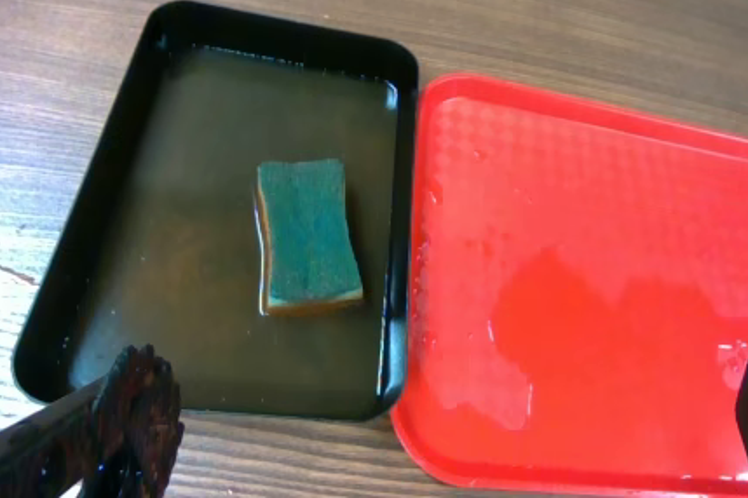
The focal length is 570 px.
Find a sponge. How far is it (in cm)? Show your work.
Location: (307, 234)
Opposite edges: (259, 237), (349, 233)
Apparent size = √((349 − 259)² + (237 − 233)²) = 90 px
Physical size ≈ 5.3 cm
Distance = focal length × physical size ÷ apparent size = 570 × 5.3 ÷ 90 = 33.6 cm
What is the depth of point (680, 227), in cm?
45.9
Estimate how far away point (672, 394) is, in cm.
38.3
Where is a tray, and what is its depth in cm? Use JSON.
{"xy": [124, 185], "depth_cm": 34.8}
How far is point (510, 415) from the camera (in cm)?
34.6
